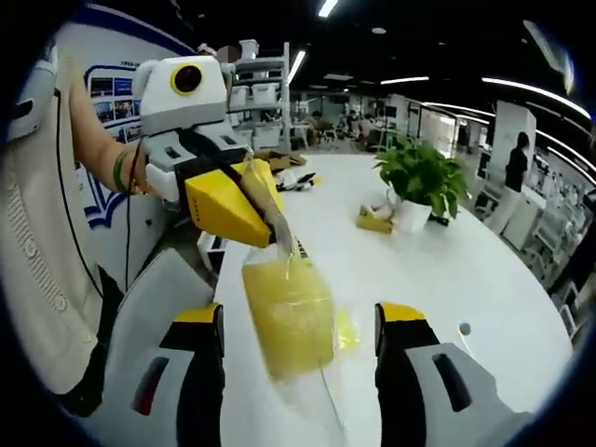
direct distance the white pot at (410, 217)–the yellow rectangular silicone block at (287, 317): 67.9 cm.
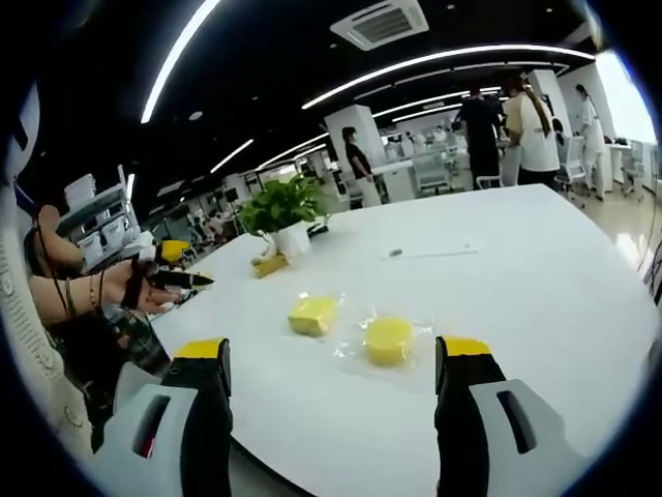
direct distance the surface at (403, 329)–the square block at (312, 314): 19.1 cm.
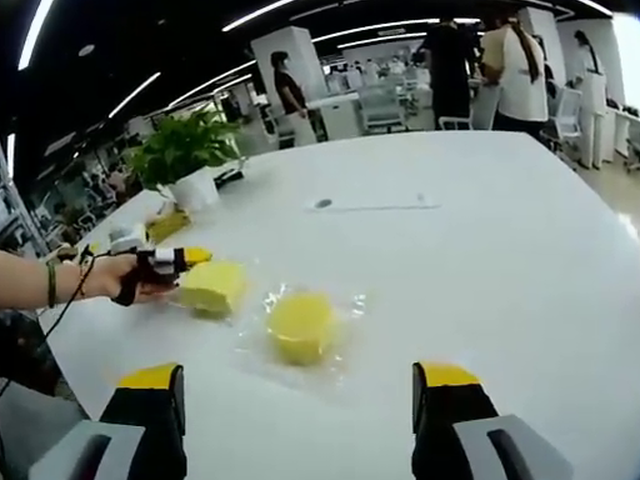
direct distance the surface at (306, 450)–the potted plant at (186, 156): 76.3 cm.
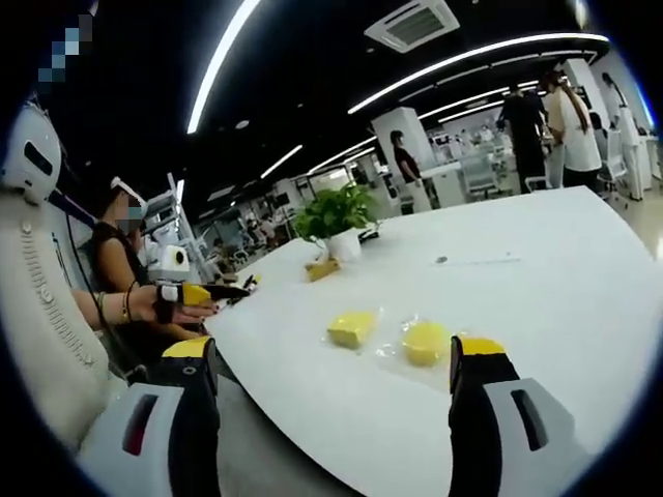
direct distance the surface at (312, 302)–the potted plant at (334, 220): 32.5 cm.
